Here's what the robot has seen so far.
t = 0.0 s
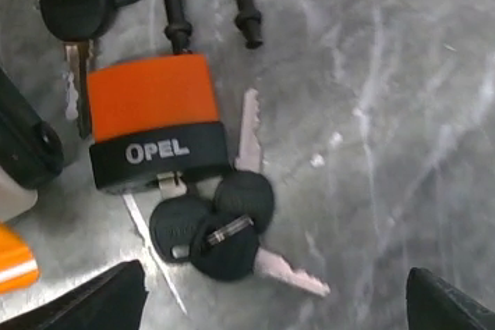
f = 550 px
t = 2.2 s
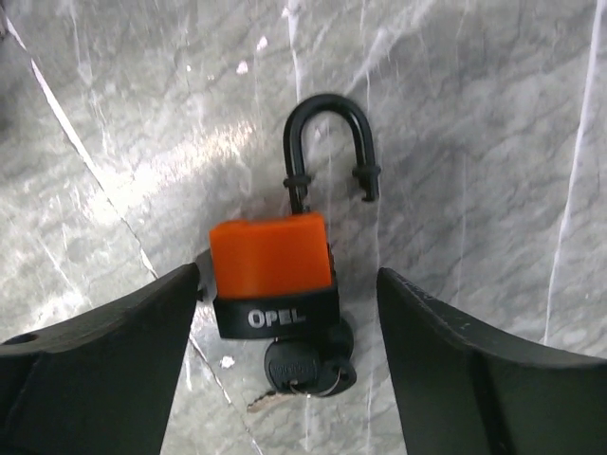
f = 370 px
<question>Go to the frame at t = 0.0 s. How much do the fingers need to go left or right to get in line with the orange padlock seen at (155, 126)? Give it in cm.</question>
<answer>4.2 cm left</answer>
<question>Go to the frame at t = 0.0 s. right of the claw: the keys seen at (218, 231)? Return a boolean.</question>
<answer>false</answer>
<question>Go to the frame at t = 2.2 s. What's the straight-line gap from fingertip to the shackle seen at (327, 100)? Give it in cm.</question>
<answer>roughly 6.8 cm</answer>
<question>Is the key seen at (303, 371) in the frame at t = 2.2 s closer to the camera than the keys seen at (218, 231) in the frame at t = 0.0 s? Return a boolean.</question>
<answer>true</answer>
